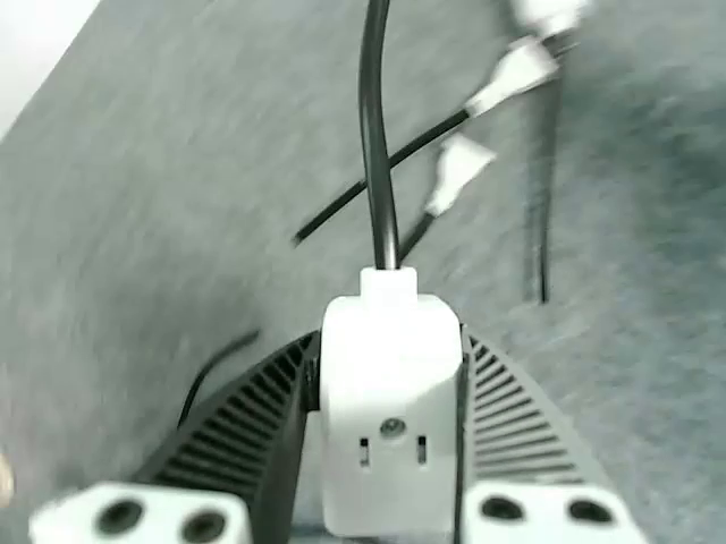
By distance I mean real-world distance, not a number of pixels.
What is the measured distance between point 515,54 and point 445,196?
7.7cm

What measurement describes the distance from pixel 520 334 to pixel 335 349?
177 mm

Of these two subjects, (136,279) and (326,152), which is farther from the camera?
(136,279)

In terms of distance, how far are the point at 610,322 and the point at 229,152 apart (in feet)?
0.773

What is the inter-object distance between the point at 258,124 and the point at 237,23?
0.061 metres

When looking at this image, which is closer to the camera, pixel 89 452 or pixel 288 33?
pixel 288 33

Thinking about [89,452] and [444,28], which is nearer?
[444,28]

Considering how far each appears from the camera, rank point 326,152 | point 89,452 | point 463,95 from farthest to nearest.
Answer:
point 89,452
point 326,152
point 463,95

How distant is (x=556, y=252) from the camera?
0.259 m

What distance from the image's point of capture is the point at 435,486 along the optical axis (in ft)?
0.385

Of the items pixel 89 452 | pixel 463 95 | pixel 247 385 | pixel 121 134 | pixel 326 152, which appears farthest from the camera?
pixel 89 452

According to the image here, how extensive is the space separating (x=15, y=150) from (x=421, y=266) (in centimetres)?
31.4

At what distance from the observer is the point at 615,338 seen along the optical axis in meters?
0.254

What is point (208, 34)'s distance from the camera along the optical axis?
316 millimetres

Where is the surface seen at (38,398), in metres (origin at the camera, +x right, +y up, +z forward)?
(-0.245, -0.094, 0.389)

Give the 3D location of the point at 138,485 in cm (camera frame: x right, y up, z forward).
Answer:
(-3.3, -3.2, 7.7)

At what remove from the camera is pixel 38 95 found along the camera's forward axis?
366mm

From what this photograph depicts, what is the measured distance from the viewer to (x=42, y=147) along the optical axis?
367 millimetres

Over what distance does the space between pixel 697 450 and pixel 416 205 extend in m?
0.182

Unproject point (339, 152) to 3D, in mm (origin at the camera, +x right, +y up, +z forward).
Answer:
(-13, 70, 293)

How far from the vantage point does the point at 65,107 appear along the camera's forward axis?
1.172ft

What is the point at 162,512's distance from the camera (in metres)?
0.071

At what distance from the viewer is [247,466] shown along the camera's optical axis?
8.6 centimetres
